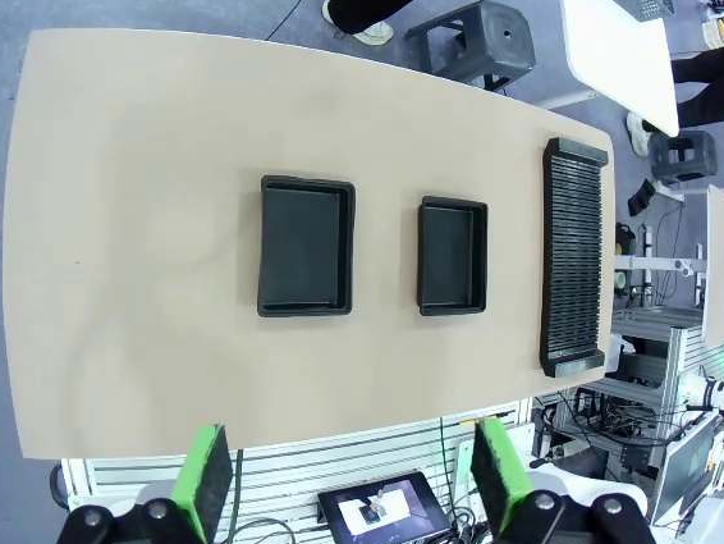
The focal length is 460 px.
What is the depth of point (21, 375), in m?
0.498
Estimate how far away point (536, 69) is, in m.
1.976
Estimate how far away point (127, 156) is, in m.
0.539
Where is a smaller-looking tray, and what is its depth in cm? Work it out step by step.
Pixel: (450, 223)
Opposite edges: (451, 314), (453, 199)
Span in pixels = sqrt((453 - 451)**2 + (314 - 199)**2) = 115 px
Real span ~ 18.9 cm
Depth = focal length * real span / span in pixels = 460 * 18.9 / 115 = 75.6 cm
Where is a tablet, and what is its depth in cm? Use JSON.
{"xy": [371, 517], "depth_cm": 82.8}
